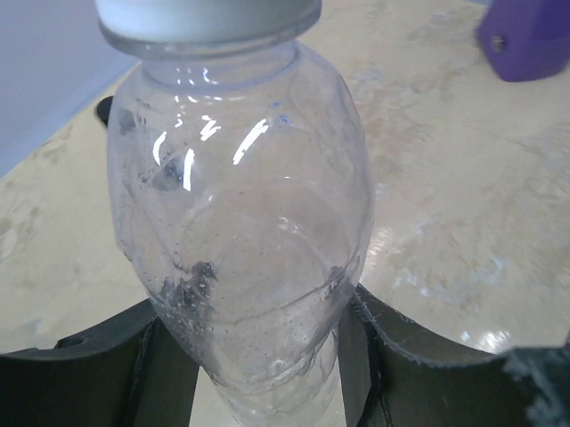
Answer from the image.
Give the depth of the point at (535, 17) relative to the camera. Use mm.
Answer: 386
Give the depth of the point at (69, 208) relative to the camera. Use mm.
Answer: 472
Give the depth of the point at (61, 259) relative to the camera. Use mm.
Answer: 437
Give the depth of the point at (460, 245) relative to the camera. Use mm.
Answer: 366
Give the depth of the point at (360, 80) relative to the camera. Use mm.
Answer: 496
Give the depth of the point at (16, 204) relative to the camera. Use mm.
Answer: 490
